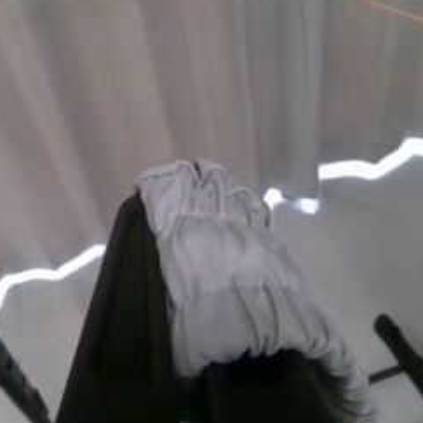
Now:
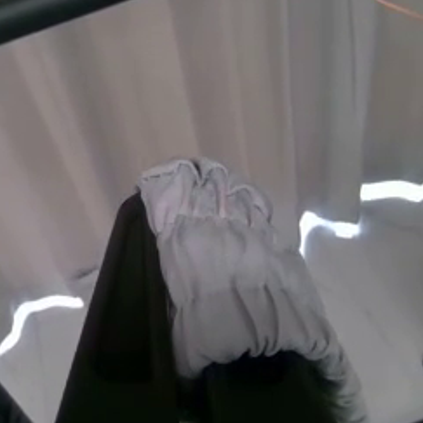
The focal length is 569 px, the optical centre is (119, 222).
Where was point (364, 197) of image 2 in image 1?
[322, 175]
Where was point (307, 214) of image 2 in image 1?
[270, 191]
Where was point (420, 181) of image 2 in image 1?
[375, 161]
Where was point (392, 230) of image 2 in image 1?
[349, 207]
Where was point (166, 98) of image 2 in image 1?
[135, 77]
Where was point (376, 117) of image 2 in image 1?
[332, 100]
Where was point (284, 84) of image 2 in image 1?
[244, 66]
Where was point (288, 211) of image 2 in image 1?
[253, 189]
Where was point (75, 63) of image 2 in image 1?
[51, 42]
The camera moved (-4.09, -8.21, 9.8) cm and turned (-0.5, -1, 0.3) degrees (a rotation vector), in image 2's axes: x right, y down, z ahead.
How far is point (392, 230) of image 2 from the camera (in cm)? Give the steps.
Match in image 1: (349, 207)
Lens distortion: small
With the camera's turn undone = (349, 207) rotated by (0.5, 1, -0.3) degrees = (361, 201)
Parallax in x = 361 − 392 = -31 px
Pixels from centre = 361 − 119 = 242 px
Depth = (focal length × move right − pixels from centre × move ahead) ÷ parallax = (569 × (-4.09) − 242 × 9.8) ÷ (-31) = (-2327.21 − 2371.6) ÷ (-31) = -4698.81 ÷ (-31) = 151.6 cm
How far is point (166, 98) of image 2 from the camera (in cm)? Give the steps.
Match in image 1: (135, 77)
Lens distortion: small
With the camera's turn undone = (135, 77) rotated by (0.5, 1, -0.3) degrees = (144, 71)
Parallax in y = 71 − 98 = -27 px
Pixels from centre = 71 − 222 = -151 px
Depth = (focal length × move down − pixels from centre × move ahead) ÷ parallax = (569 × (-8.21) − (-151) × 9.8) ÷ (-27) = (-4671.49 − (-1479.8)) ÷ (-27) = -3191.69 ÷ (-27) = 118.2 cm
